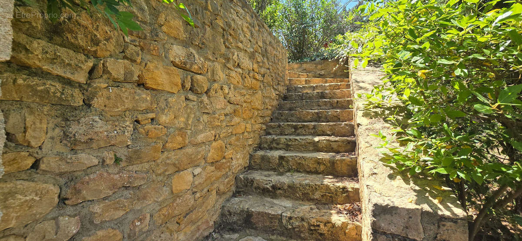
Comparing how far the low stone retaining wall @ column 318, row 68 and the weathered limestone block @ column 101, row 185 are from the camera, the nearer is the weathered limestone block.
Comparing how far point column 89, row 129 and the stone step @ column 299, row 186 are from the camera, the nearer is point column 89, row 129.
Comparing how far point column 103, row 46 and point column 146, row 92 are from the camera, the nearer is point column 103, row 46.
